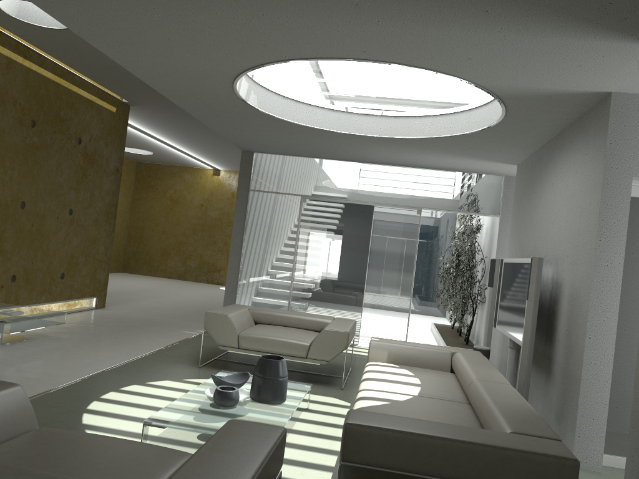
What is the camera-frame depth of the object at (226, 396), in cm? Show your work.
Edge pixels: (213, 396), (239, 396)
True size across the line of sight ~ 17.8 cm
Apparent size = 239 - 213 = 26 px
Focal length ~ 550 px
Distance from the camera = focal length * true size / apparent size = 550 * 17.8 / 26 = 376.5 cm
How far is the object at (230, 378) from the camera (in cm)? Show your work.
Edge pixels: (213, 380), (249, 377)
True size across the line of sight ~ 27.9 cm
Apparent size = sqrt((249 - 213)**2 + (380 - 377)**2) = 36 px
Distance from the camera = focal length * true size / apparent size = 550 * 27.9 / 36 = 426.2 cm
